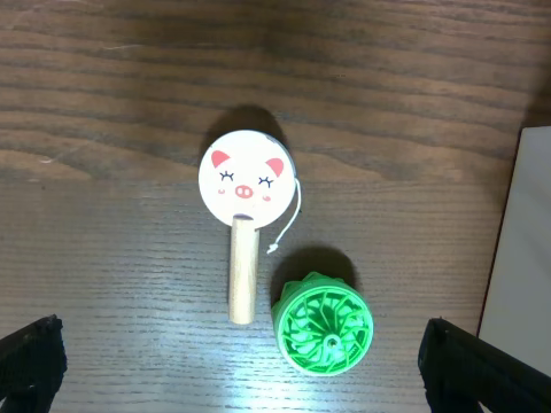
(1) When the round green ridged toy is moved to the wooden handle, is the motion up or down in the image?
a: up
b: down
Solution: a
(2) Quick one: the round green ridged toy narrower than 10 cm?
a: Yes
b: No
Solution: a
